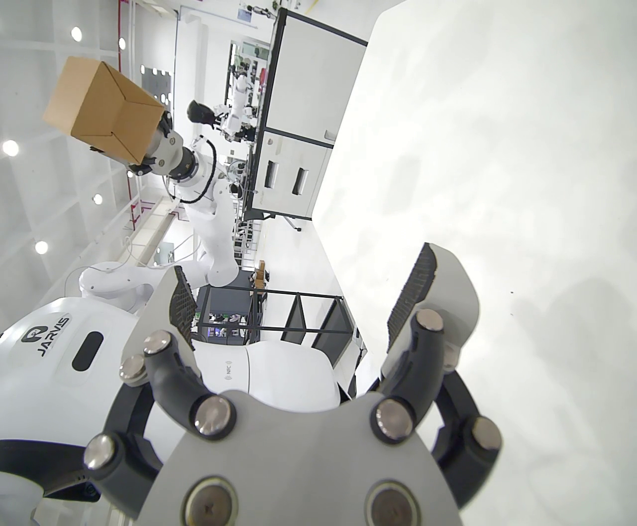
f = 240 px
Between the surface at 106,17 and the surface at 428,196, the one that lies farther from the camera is the surface at 106,17.
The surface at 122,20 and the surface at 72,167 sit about eleven feet from each other.
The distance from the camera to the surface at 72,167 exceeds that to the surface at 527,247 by fourteen feet.
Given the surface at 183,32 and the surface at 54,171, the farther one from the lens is the surface at 183,32.
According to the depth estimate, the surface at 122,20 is fifteen feet from the camera.
